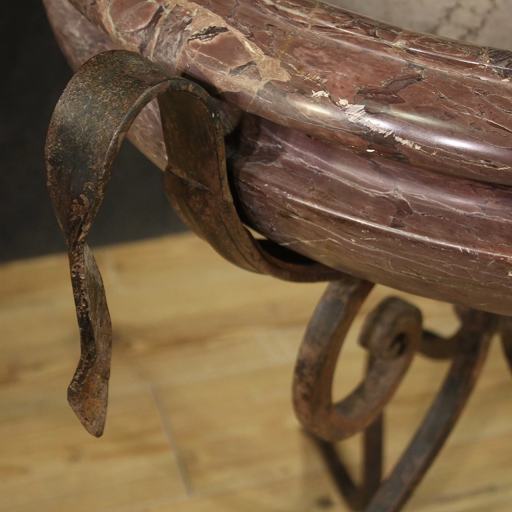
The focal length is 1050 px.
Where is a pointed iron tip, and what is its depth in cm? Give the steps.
Pixel: (91, 344)
Endpoints: (86, 244), (95, 436)
Size in the image = √((95 − 86)² + (436 − 244)²) = 192 px
Real size ≈ 10.0 cm
Depth = focal length × real size ÷ size in the image = 1050 × 10.0 ÷ 192 = 54.7 cm
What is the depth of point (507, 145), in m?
0.49
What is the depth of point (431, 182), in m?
0.53
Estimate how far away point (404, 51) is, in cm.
52.6
